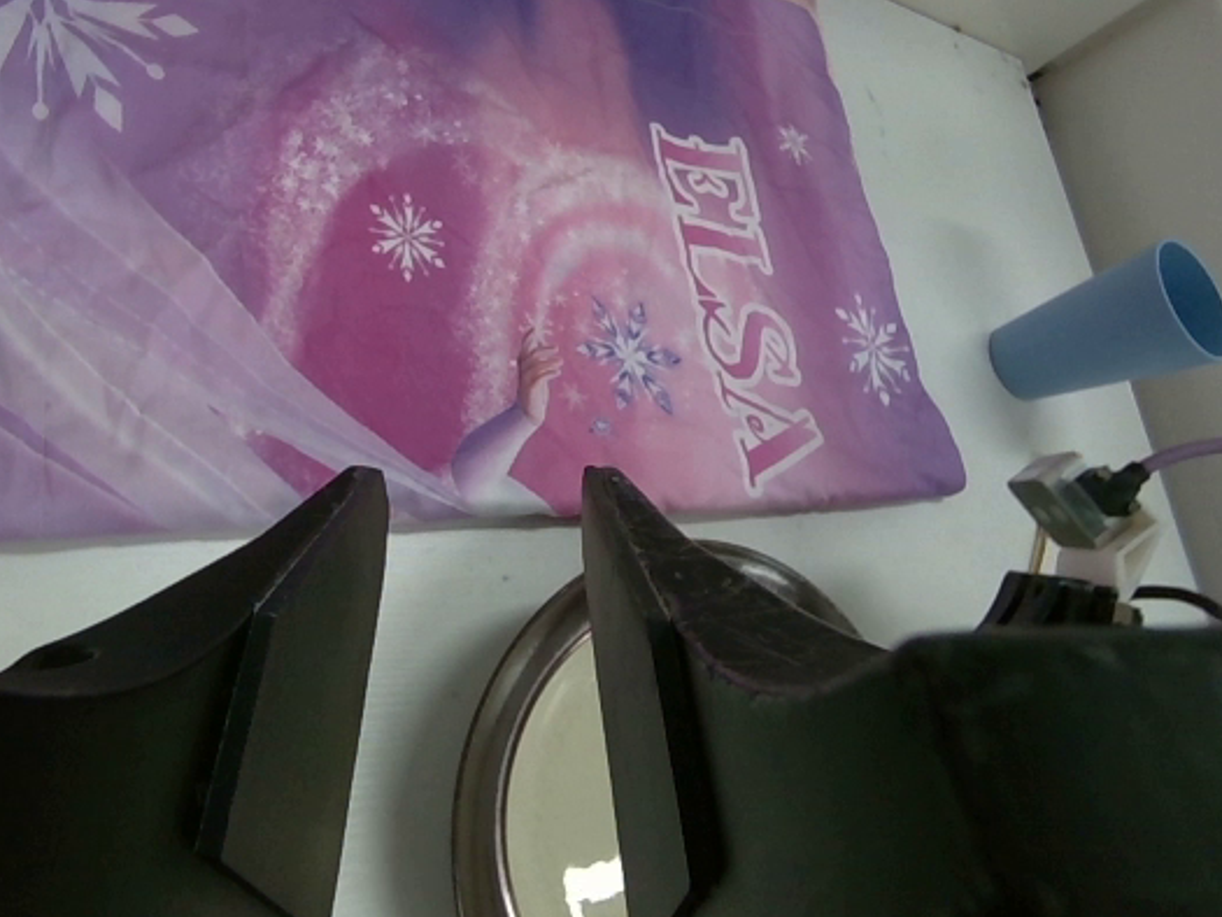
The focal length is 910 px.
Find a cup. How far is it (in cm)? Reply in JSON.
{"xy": [1151, 317], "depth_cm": 57.5}
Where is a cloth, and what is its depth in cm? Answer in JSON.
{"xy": [334, 159], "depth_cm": 42.4}
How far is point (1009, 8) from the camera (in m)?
0.812
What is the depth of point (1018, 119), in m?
0.833
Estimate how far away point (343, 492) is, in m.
0.127
